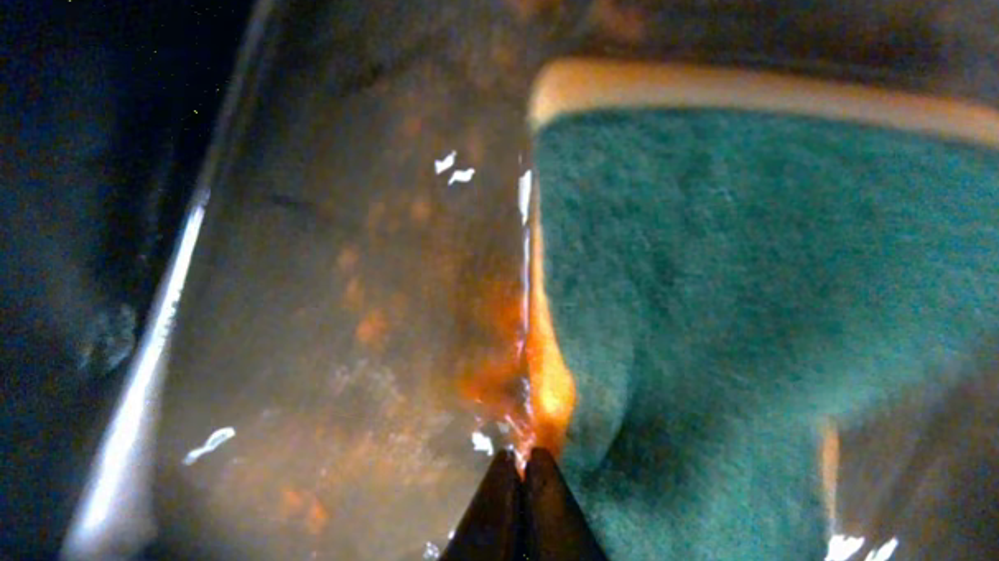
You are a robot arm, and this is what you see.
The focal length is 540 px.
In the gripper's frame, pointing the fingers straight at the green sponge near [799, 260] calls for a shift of 0.05 m right and 0.03 m up.
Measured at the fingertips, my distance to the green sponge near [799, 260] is 0.06 m.
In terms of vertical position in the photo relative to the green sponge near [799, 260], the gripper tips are further down.
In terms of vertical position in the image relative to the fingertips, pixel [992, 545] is further down.
